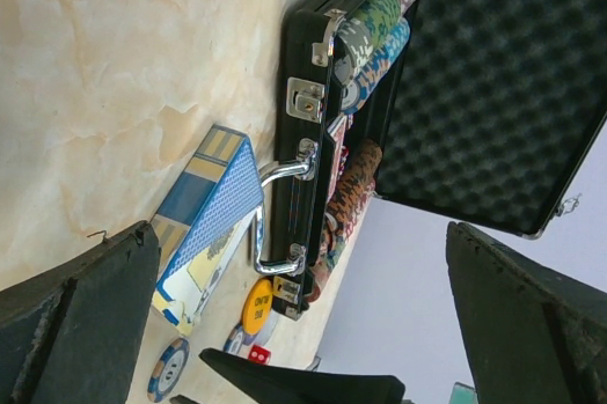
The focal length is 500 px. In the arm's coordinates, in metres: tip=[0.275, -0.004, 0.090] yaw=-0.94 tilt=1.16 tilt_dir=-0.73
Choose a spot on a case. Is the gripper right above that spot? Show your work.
Case: pixel (482, 116)
Spot straight below the gripper: (80, 161)
Offset right in the image ≈ 0.388 m
Offset up in the image ≈ -0.178 m (measured parallel to the ground, though from here the point appears above the landing spot)
Image right, in the arm's axes = (cos(yaw), sin(yaw)) = (cos(-0.94), sin(-0.94)) = (0.590, -0.808)
Image up, in the arm's axes = (-sin(yaw), cos(yaw)) = (0.808, 0.590)
Move = offset right * image right + offset up * image up = 0.388 * (0.590, -0.808) + (-0.178) * (0.808, 0.590) = (0.085, -0.419) m
Goal = tip + move = (0.275, -0.004) + (0.085, -0.419) = (0.360, -0.423) m
Distance to move = sqrt(0.085^2 + (-0.419)^2) = 0.428 m
Lined up (within 0.02 m)? 0.428 >= 0.02, so no
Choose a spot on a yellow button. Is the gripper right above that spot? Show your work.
Yellow button: pixel (257, 308)
Spot straight below the gripper: (80, 161)
Offset right in the image ≈ 0.128 m
Offset up in the image ≈ -0.257 m
Image right, in the arm's axes = (cos(yaw), sin(yaw)) = (cos(-0.94), sin(-0.94)) = (0.590, -0.808)
Image up, in the arm's axes = (-sin(yaw), cos(yaw)) = (0.808, 0.590)
Move = offset right * image right + offset up * image up = 0.128 * (0.590, -0.808) + (-0.257) * (0.808, 0.590) = (-0.132, -0.255) m
Goal = tip + move = (0.275, -0.004) + (-0.132, -0.255) = (0.143, -0.259) m
Distance to move = sqrt((-0.132)^2 + (-0.255)^2) = 0.287 m
Lined up (within 0.02 m)? 0.287 >= 0.02, so no
